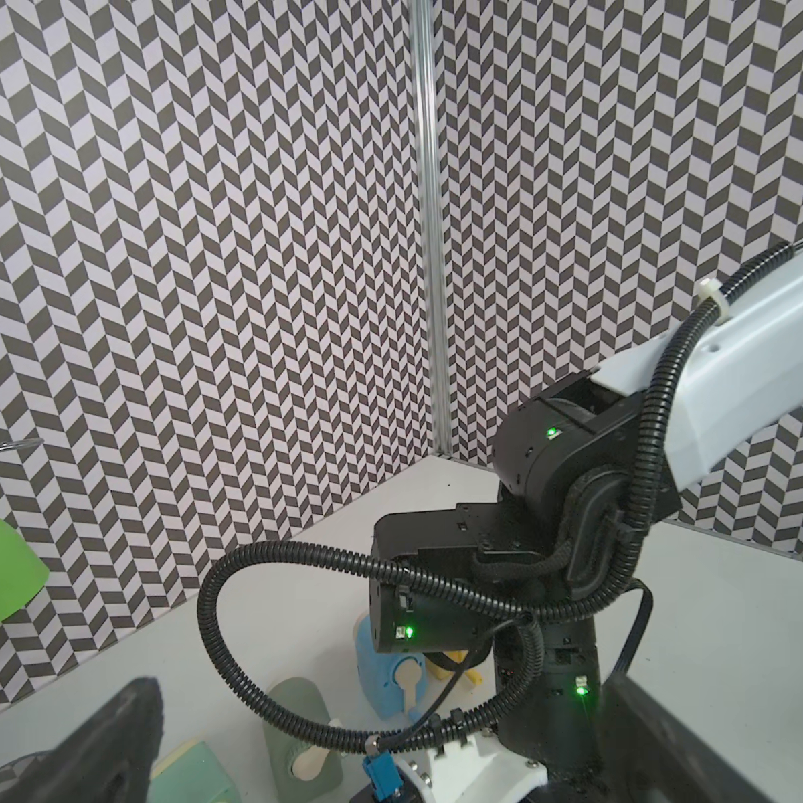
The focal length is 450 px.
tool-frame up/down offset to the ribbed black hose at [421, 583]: 74mm down.
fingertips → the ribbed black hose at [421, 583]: 132mm.
